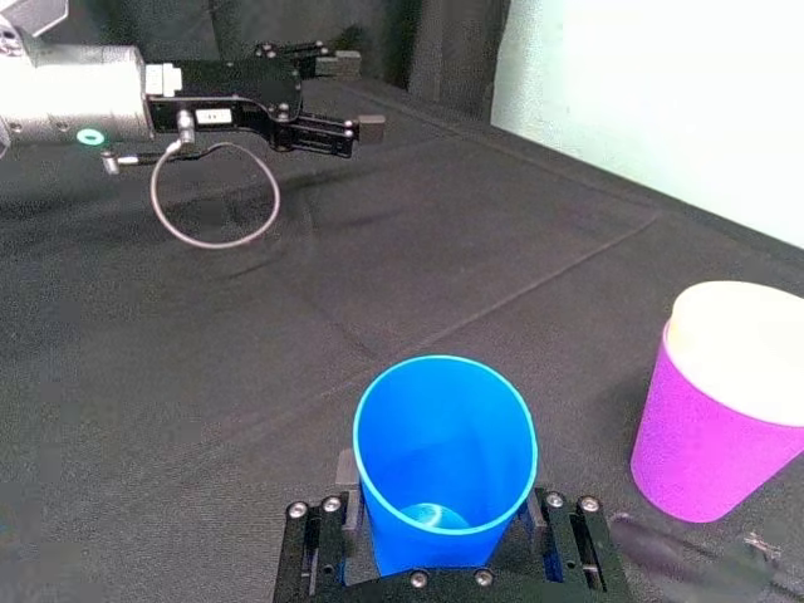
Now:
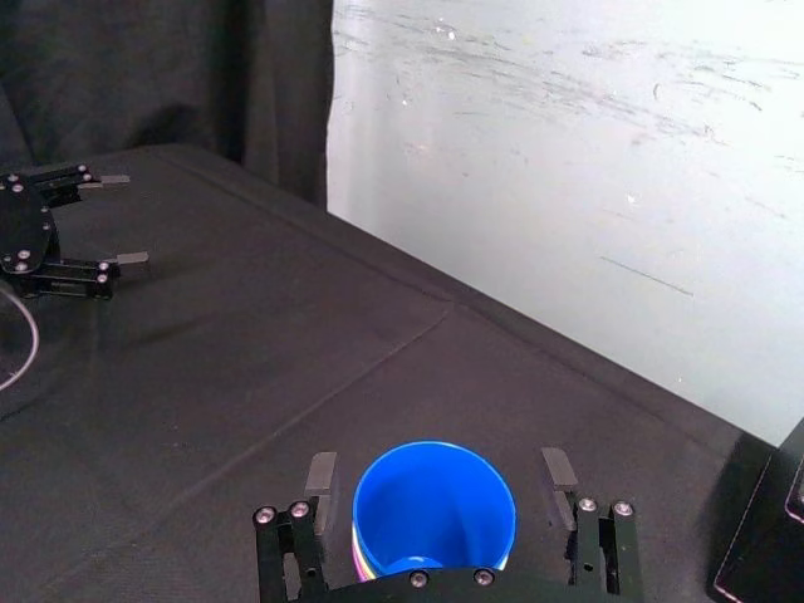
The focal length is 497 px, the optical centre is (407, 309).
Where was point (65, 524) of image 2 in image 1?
[314, 355]
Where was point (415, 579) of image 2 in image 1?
on the gripper
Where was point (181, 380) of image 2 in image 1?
[394, 255]
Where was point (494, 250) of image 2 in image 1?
[668, 188]
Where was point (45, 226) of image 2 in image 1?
[297, 87]
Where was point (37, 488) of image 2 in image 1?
[284, 326]
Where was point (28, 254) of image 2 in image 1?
[287, 107]
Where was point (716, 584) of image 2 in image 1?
out of view
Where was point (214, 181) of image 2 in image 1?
[389, 103]
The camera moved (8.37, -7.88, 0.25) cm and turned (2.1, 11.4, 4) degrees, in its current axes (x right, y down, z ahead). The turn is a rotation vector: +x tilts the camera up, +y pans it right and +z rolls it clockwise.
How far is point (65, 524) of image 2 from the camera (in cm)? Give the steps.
Same point in image 1: (314, 355)
Lens distortion: small
Without the rotation = (314, 355) rotated by (-2.1, -11.4, -4) degrees = (210, 387)
Parallax in x = 210 − 65 = 145 px
Pixels from centre = 210 − 407 = -197 px
Depth = (focal length × move right − pixels from centre × move ahead) / parallax = (497 × 8.37 − (-197) × 0.25) / 145 = (4159.89 − (-49.25)) / 145 = 4209.14 / 145 = 29.0 cm
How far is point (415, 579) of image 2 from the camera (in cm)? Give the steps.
Same point in image 1: it moves with the camera, so can't triangulate
Estimated depth ≈ 11.8 cm
